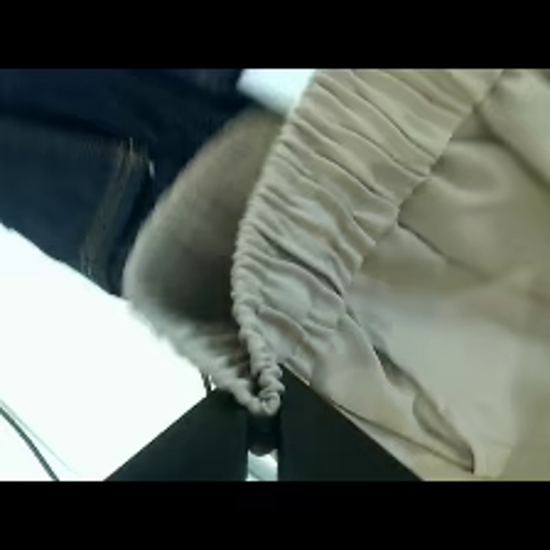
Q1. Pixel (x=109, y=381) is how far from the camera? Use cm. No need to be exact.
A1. 39 cm, roughly.

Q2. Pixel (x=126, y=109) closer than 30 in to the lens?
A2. Yep.

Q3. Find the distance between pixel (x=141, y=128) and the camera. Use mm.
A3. Roughly 330 mm.

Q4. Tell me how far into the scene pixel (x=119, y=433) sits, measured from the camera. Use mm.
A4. I'd say 389 mm.

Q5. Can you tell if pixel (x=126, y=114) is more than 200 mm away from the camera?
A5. Yep.

